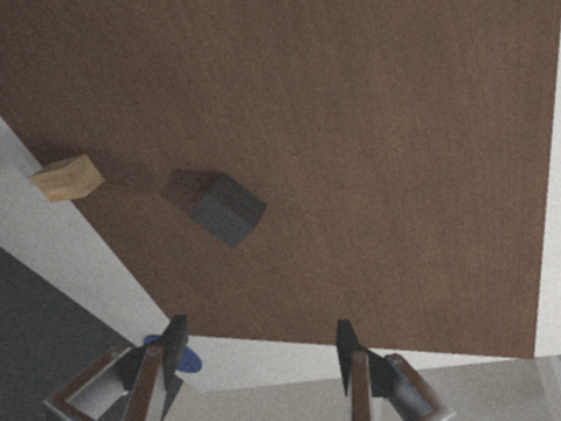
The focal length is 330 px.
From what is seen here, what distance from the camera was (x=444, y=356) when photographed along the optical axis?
34.4 cm

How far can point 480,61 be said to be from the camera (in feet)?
0.586

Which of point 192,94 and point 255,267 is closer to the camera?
point 192,94

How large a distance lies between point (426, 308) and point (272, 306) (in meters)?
0.164

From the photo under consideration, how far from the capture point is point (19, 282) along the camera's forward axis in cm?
58.6

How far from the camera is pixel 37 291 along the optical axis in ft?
1.967

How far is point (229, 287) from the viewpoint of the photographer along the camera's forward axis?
1.262ft

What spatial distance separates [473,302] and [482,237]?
74 mm

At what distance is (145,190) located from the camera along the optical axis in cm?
32.7

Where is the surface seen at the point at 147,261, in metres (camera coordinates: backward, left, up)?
(-0.404, 0.158, -0.061)

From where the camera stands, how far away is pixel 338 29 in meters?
0.191

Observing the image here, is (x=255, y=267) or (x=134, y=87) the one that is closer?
(x=134, y=87)

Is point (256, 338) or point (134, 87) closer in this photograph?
point (134, 87)

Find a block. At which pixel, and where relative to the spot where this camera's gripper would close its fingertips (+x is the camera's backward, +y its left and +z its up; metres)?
(228, 211), offset (-0.098, 0.032, 0.059)

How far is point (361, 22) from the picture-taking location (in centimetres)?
18.5

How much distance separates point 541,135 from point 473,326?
0.628ft

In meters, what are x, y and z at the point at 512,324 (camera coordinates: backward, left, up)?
(-0.288, -0.204, -0.100)

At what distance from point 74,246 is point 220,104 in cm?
31.6
